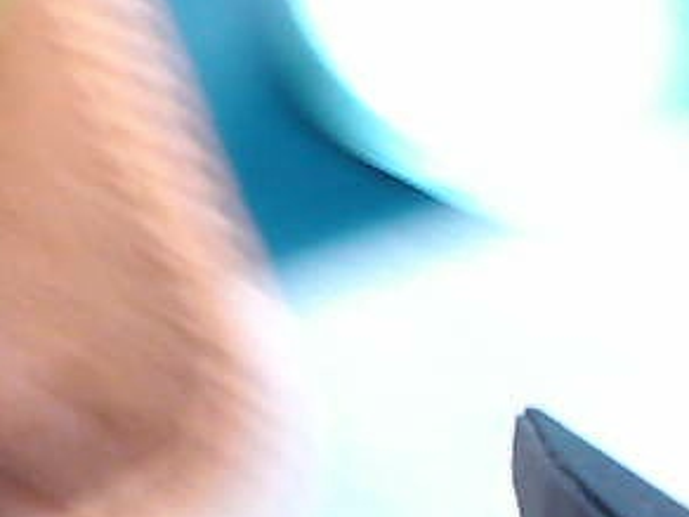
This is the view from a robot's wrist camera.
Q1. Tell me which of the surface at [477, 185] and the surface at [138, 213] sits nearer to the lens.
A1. The surface at [138, 213].

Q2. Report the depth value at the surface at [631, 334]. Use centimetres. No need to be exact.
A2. Approx. 36 centimetres.

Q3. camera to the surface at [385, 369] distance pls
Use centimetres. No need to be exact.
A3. Approx. 32 centimetres.

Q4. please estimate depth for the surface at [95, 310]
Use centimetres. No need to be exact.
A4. Approx. 27 centimetres.

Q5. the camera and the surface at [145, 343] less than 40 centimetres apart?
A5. Yep.

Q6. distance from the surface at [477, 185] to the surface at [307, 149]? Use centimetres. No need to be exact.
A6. Approx. 5 centimetres.

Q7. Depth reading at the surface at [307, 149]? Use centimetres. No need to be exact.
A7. Approx. 34 centimetres.

